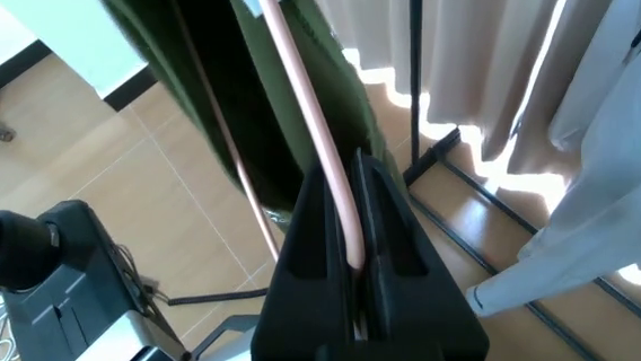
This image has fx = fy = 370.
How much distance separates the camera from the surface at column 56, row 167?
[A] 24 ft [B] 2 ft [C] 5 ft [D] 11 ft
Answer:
[C]
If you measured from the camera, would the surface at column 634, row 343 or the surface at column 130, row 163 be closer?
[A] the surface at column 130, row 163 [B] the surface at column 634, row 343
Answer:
[B]
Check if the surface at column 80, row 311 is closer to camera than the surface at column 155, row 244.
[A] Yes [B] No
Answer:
[A]
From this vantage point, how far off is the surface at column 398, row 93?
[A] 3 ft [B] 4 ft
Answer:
[B]
